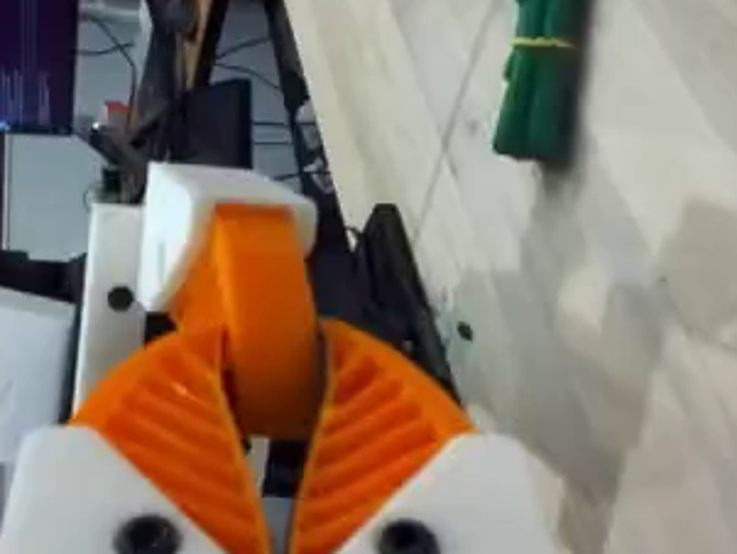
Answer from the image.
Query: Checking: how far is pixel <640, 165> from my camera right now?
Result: 33.7 cm.
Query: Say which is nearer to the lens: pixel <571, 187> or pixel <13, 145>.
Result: Pixel <571, 187>.
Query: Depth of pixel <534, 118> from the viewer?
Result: 37.1 cm.
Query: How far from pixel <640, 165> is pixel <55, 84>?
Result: 213.5 cm.
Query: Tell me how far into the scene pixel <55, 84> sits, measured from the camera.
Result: 222.1 cm.
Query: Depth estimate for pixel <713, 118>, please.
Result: 30.5 cm.
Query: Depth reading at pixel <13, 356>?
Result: 27.3 cm.
